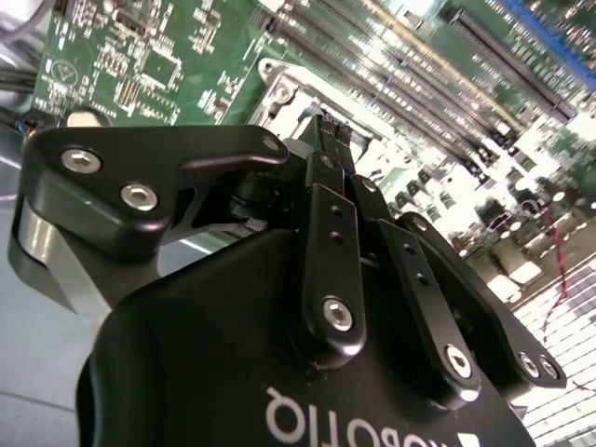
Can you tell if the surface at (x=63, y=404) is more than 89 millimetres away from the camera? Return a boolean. true
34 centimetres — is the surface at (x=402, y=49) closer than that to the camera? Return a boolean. true
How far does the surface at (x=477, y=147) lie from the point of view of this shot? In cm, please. ~20.6 centimetres
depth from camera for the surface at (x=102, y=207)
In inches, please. ~2.7 inches
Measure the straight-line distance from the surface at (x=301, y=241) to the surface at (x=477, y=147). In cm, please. ~16.1 centimetres
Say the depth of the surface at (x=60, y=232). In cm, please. ~7.4 centimetres
